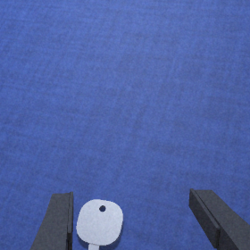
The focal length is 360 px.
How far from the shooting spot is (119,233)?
0.635ft

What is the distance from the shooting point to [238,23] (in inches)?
10.62

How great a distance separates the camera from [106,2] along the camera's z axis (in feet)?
1.003

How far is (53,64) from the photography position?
276 mm

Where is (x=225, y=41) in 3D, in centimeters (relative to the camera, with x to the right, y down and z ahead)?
(7.0, -5.8, 26.2)

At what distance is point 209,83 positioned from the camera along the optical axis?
9.62 inches

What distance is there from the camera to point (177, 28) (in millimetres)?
276

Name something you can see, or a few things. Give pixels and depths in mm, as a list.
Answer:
- key (97, 235): 195 mm

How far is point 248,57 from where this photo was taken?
0.252 metres

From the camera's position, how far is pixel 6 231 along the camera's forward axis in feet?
0.674

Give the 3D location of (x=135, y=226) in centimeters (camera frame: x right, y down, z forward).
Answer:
(0.6, 5.6, 19.8)
